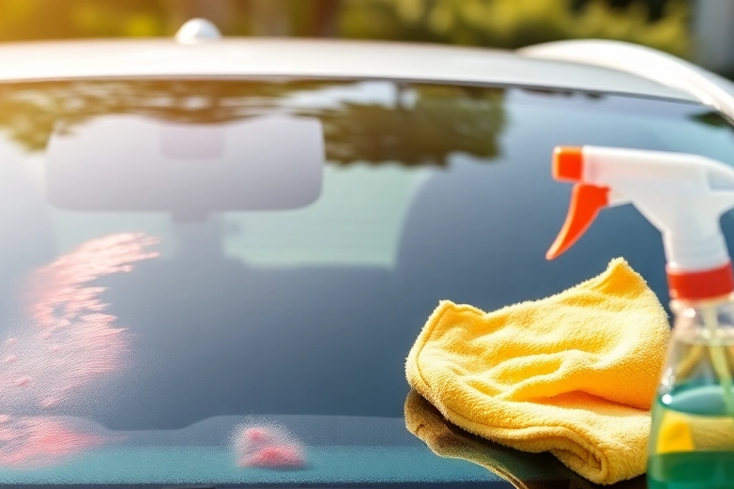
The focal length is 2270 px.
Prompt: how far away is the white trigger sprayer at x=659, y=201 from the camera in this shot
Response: 133.7 cm from the camera.

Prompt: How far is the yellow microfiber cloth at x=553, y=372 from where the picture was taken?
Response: That's 160.9 cm.

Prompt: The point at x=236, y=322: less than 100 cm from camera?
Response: no

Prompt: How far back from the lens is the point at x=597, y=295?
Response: It's about 170.5 cm away.

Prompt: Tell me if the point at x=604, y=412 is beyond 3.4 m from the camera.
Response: no

